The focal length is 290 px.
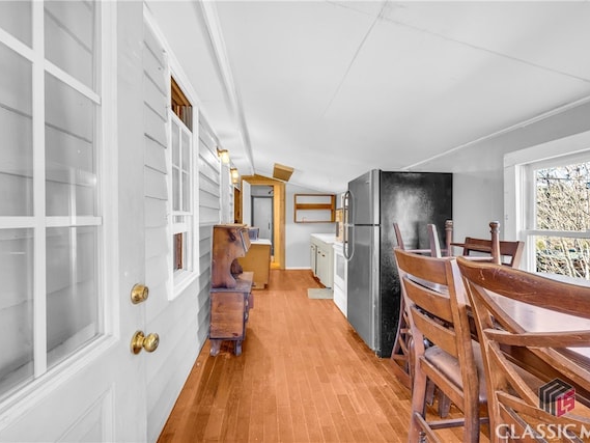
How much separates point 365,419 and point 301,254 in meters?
5.44

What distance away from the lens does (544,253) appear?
1.95 meters

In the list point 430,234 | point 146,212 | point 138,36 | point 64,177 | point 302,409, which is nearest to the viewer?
point 64,177

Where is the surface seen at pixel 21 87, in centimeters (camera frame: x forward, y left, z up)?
(55, 52, 25)

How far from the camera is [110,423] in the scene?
0.67m

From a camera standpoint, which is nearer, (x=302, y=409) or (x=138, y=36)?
(x=138, y=36)

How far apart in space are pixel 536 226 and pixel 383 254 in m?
1.06

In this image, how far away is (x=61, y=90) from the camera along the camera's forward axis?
2.07 feet

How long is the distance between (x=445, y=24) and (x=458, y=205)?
1652mm

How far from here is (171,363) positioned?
1.84 meters

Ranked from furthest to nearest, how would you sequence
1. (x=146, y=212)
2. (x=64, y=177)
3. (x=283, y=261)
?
(x=283, y=261), (x=146, y=212), (x=64, y=177)

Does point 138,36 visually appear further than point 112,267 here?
Yes

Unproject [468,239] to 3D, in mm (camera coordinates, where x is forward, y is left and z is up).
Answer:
(2146, -1265, -129)

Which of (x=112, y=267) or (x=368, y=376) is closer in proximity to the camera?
(x=112, y=267)

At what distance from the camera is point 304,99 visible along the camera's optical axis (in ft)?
8.08

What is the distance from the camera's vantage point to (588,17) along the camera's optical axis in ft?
3.88

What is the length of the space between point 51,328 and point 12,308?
0.26 feet

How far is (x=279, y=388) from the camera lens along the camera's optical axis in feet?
6.83

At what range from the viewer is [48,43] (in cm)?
60

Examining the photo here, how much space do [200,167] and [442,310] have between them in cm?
224

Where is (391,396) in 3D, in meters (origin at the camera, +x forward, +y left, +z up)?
(1.99, -0.65, -1.19)

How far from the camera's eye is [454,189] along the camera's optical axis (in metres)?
2.64

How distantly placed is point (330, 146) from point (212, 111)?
151 cm
